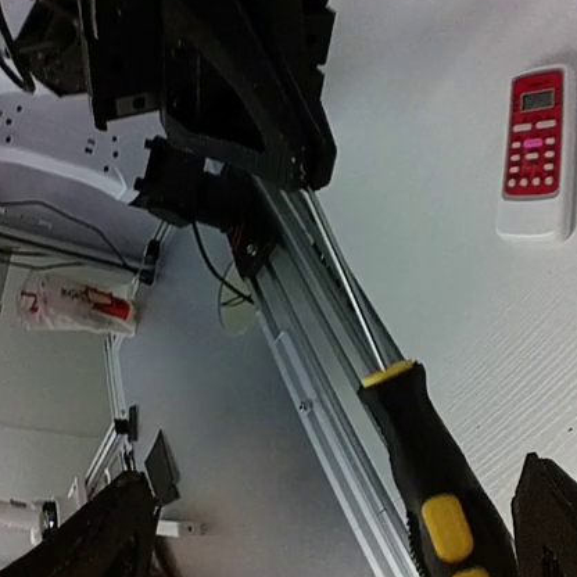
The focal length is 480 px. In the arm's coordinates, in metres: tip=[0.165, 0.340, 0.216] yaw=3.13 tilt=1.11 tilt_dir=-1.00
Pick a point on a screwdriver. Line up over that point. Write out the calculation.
Screwdriver: pixel (461, 541)
Going straight down, the gripper lands at: (405, 489)
Error right in the picture ≈ 0.011 m
Error up in the picture ≈ -0.015 m
Picture right, in the arm's axes = (cos(yaw), sin(yaw)) = (cos(3.13), sin(3.13)) = (-1.000, 0.012)
Picture up, in the arm's axes = (-sin(yaw), cos(yaw)) = (-0.012, -1.000)
Move = error right × picture right + error up × picture up = 0.011 × (-1.000, 0.012) + (-0.015) × (-0.012, -1.000) = (-0.011, 0.015) m
Target = tip + move = (0.165, 0.340) + (-0.011, 0.015) = (0.154, 0.355) m
Distance to move = √((-0.011)² + 0.015²) = 0.019 m
Already lined up (within 0.02 m)? 0.019 < 0.02, so yes
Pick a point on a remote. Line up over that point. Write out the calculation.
Remote: pixel (534, 211)
Going straight down, the gripper lands at: (405, 489)
Error right in the picture ≈ -0.024 m (measured parallel to the ground, though from here the point appears right of the landing spot)
Error up in the picture ≈ 0.150 m
Picture right, in the arm's axes = (cos(yaw), sin(yaw)) = (cos(3.13), sin(3.13)) = (-1.000, 0.012)
Picture up, in the arm's axes = (-sin(yaw), cos(yaw)) = (-0.012, -1.000)
Move = error right × picture right + error up × picture up = -0.024 × (-1.000, 0.012) + 0.150 × (-0.012, -1.000) = (0.022, -0.150) m
Target = tip + move = (0.165, 0.340) + (0.022, -0.150) = (0.187, 0.190) m
Distance to move = √(0.022² + (-0.150)²) = 0.152 m
Already lined up (within 0.02 m)? 0.152 ≥ 0.02, so no
